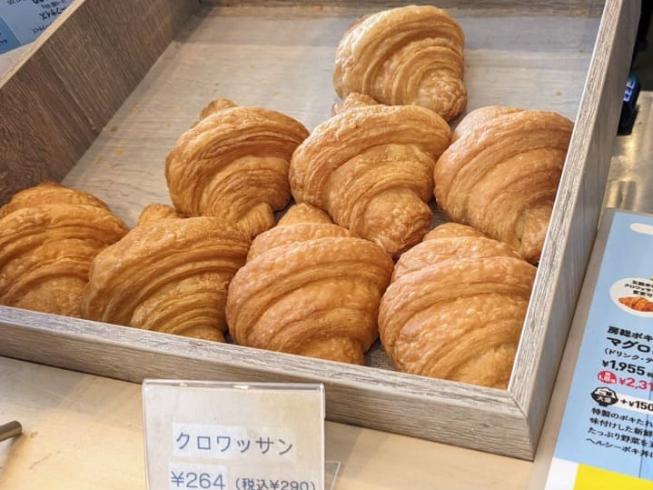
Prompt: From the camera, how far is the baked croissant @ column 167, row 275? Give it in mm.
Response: Maybe 638 millimeters.

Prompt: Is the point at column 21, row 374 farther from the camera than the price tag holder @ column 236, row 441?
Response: yep

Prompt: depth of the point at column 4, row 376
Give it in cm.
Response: That's 61.6 centimeters.

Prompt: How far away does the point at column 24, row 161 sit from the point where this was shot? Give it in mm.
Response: Looks like 787 millimeters.

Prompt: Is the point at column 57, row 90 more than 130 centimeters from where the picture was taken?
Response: nope

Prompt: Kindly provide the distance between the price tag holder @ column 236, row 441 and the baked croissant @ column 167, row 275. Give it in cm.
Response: I get 15.9 centimeters.

